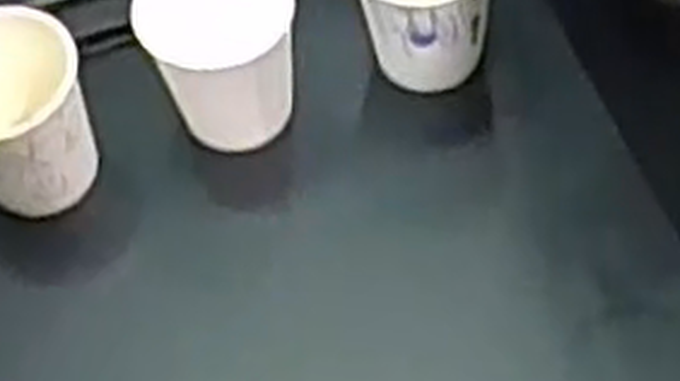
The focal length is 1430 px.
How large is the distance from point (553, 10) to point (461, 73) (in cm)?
6.3

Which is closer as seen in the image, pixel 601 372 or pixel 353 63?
pixel 601 372

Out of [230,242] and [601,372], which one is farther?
[230,242]

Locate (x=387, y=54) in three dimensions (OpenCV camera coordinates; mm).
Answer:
(22, -65, 676)

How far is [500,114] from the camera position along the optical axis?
68.8 cm

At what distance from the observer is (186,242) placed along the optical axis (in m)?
0.669

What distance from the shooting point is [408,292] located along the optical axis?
0.645m

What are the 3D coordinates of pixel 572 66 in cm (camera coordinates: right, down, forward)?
(11.4, -6.1, 69.5)

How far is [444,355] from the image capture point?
2.053ft

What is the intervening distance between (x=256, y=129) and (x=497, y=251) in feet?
0.423

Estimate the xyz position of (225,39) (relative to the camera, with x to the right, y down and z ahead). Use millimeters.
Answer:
(-51, -67, 639)

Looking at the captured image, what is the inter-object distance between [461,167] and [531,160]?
0.110ft

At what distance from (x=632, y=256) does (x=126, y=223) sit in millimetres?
234

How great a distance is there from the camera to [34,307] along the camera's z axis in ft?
2.116

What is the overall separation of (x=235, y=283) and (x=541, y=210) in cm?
14.4

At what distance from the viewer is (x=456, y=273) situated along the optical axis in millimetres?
646

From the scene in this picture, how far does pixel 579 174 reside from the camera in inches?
25.99

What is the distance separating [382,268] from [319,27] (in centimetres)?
13.0

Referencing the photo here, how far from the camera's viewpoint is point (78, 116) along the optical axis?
25.55 inches

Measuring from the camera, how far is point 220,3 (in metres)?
0.635
